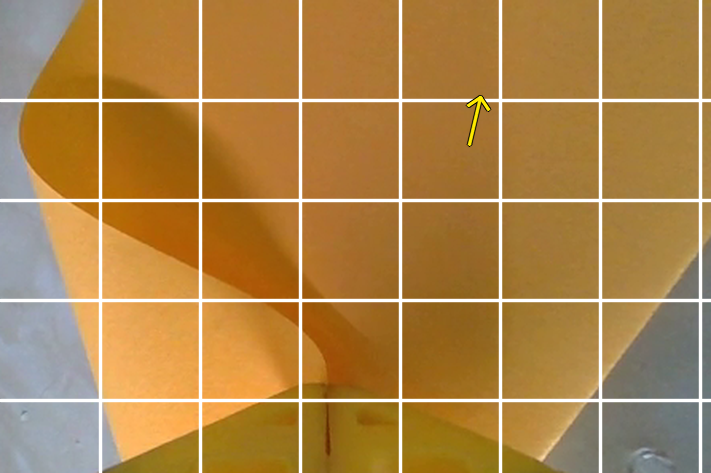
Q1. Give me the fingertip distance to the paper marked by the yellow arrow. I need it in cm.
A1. 5 centimetres.

